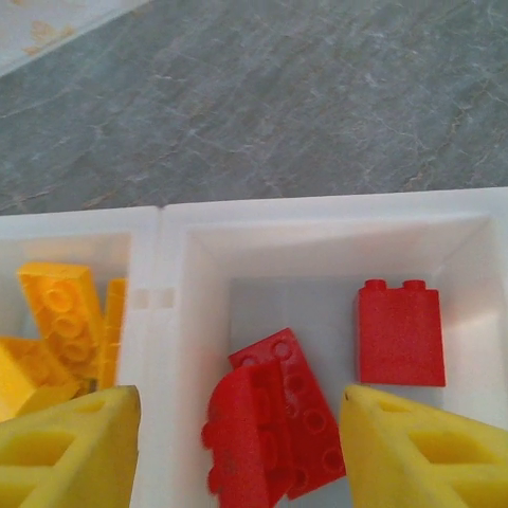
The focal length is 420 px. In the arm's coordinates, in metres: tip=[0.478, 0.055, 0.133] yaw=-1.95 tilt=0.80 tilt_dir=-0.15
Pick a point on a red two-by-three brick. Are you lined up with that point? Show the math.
Red two-by-three brick: pixel (246, 433)
Where the gripper would land, going straight down: (282, 398)
Gap right in the image ≈ -0.011 m
Gap up in the image ≈ -0.011 m
Image right, in the arm's axes = (cos(yaw), sin(yaw)) = (cos(-1.95), sin(-1.95)) = (-0.370, -0.929)
Image up, in the arm's axes = (-sin(yaw), cos(yaw)) = (0.929, -0.370)
Move = gap right × image right + gap up × image up = -0.011 × (-0.370, -0.929) + (-0.011) × (0.929, -0.370) = (-0.006, 0.014) m
Target = tip + move = (0.478, 0.055) + (-0.006, 0.014) = (0.472, 0.069) m
Distance to move = √((-0.006)² + 0.014²) = 0.015 m
Lined up (within 0.02 m)? 0.015 < 0.02, so yes
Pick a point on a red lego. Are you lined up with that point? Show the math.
Red lego: pixel (400, 351)
Where the gripper would land, going straight down: (282, 398)
Gap right in the image ≈ 0.046 m
Gap up in the image ≈ 0.017 m
Image right, in the arm's axes = (cos(yaw), sin(yaw)) = (cos(-1.95), sin(-1.95)) = (-0.370, -0.929)
Image up, in the arm's axes = (-sin(yaw), cos(yaw)) = (0.929, -0.370)
Move = gap right × image right + gap up × image up = 0.046 × (-0.370, -0.929) + 0.017 × (0.929, -0.370) = (-0.001, -0.049) m
Target = tip + move = (0.478, 0.055) + (-0.001, -0.049) = (0.477, 0.006) m
Distance to move = √((-0.001)² + (-0.049)²) = 0.049 m
Lined up (within 0.02 m)? 0.049 ≥ 0.02, so no
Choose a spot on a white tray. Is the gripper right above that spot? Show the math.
White tray: pixel (224, 274)
Where the gripper would land, going straight down: (282, 398)
Gap right in the image ≈ -0.029 m
Gap up in the image ≈ 0.057 m
Image right, in the arm's axes = (cos(yaw), sin(yaw)) = (cos(-1.95), sin(-1.95)) = (-0.370, -0.929)
Image up, in the arm's axes = (-sin(yaw), cos(yaw)) = (0.929, -0.370)
Move = gap right × image right + gap up × image up = -0.029 × (-0.370, -0.929) + 0.057 × (0.929, -0.370) = (0.064, 0.006) m
Target = tip + move = (0.478, 0.055) + (0.064, 0.006) = (0.542, 0.061) m
Distance to move = √(0.064² + 0.006²) = 0.064 m
Lined up (within 0.02 m)? 0.064 ≥ 0.02, so no
